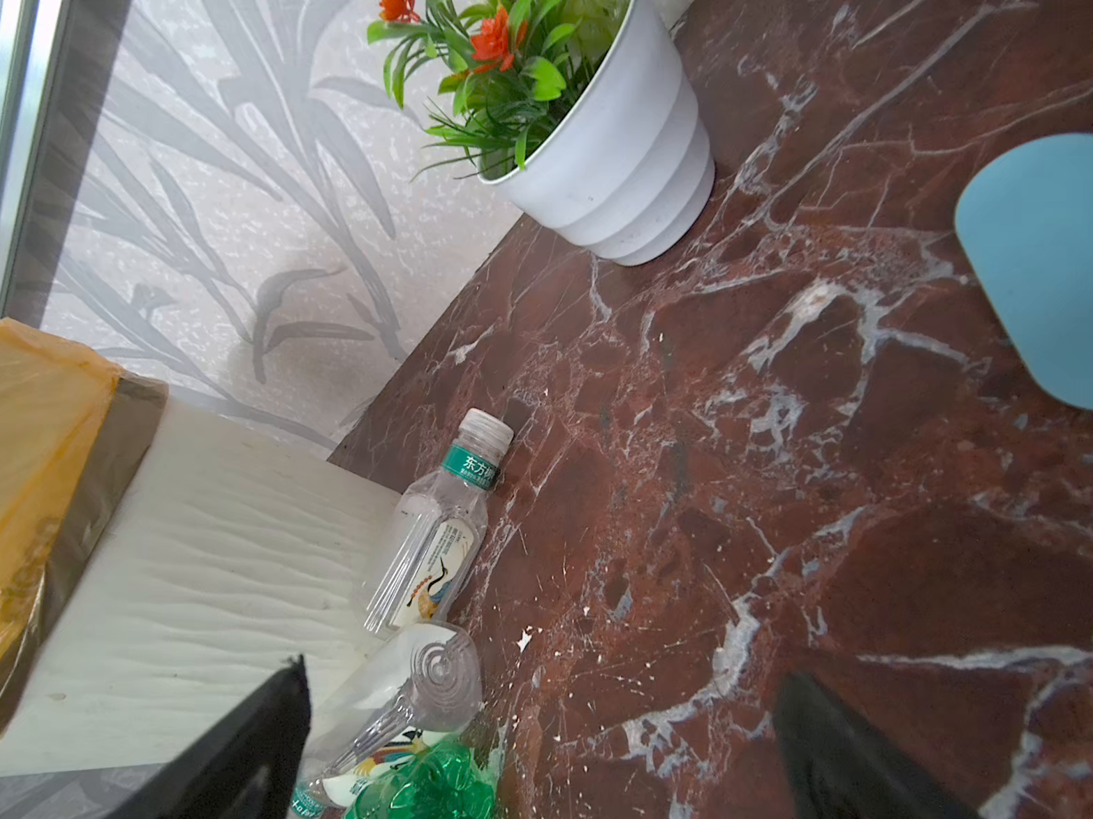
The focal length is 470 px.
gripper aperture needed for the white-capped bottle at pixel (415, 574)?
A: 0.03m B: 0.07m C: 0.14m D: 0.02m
B
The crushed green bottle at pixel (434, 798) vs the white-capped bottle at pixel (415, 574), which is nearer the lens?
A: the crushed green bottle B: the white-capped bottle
A
